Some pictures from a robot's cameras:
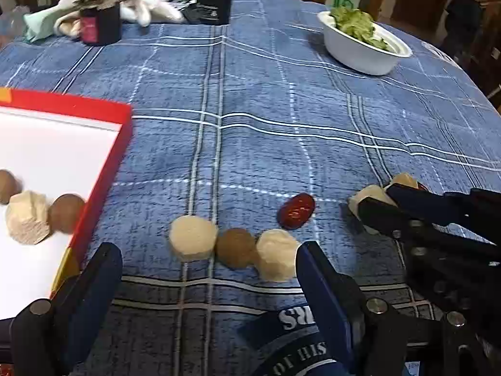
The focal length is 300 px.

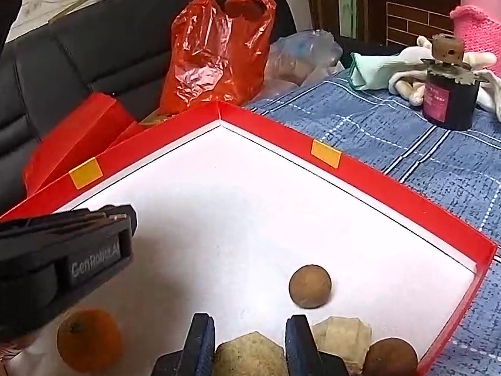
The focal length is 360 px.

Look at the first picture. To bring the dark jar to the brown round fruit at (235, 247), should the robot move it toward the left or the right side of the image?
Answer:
right
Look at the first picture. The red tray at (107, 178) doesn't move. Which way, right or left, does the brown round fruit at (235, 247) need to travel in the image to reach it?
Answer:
left
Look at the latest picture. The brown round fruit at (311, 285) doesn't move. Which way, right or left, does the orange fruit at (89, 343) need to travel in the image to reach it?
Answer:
right
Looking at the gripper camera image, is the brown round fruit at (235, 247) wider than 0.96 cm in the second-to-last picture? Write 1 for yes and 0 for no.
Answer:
1
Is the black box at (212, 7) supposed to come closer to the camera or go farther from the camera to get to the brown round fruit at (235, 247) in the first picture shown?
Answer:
closer
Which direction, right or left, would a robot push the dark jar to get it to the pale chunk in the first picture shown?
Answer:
right
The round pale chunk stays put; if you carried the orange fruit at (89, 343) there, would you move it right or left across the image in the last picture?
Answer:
right
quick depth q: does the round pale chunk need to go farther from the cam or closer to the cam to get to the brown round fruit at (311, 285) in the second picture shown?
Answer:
farther
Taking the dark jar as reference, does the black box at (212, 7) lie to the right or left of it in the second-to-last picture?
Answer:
right
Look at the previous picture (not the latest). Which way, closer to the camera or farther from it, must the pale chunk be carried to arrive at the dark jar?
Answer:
farther
